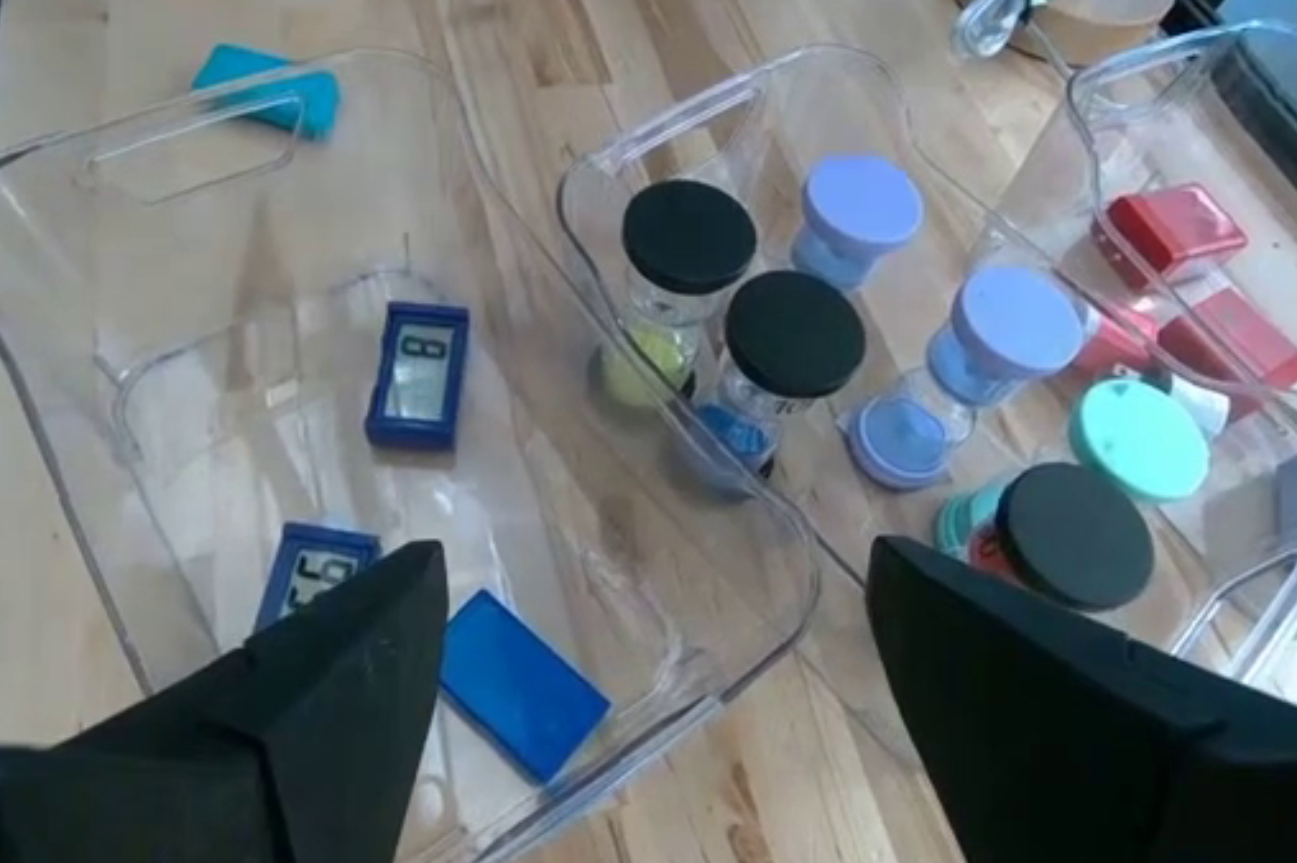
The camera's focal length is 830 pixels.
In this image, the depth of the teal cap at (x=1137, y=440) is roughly 26.6 cm.
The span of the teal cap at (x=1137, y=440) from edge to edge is 4.5 cm.
